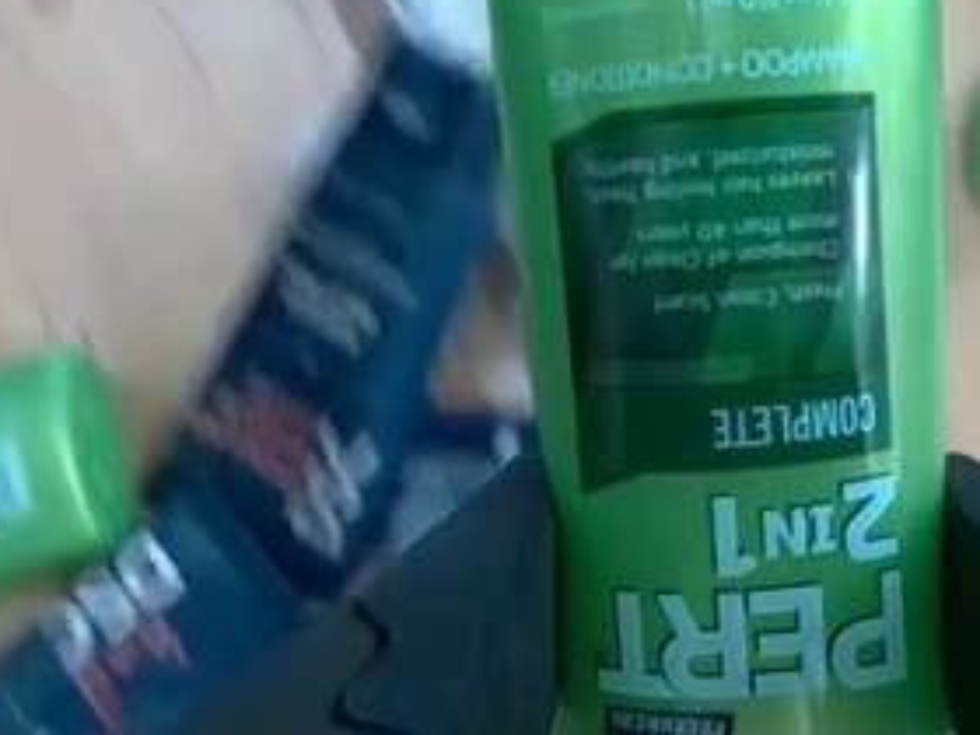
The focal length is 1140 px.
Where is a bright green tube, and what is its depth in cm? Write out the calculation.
Position in the image: (715, 267)
Edge pixels: (538, 414), (944, 397)
Apparent size = √((944 - 538)² + (414 - 397)²) = 406 px
True size ≈ 3.2 cm
Distance from the camera = focal length · true size / apparent size = 1140 · 3.2 / 406 = 9.0 cm
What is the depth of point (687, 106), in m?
0.08
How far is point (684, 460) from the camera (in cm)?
8.4
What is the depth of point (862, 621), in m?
0.09
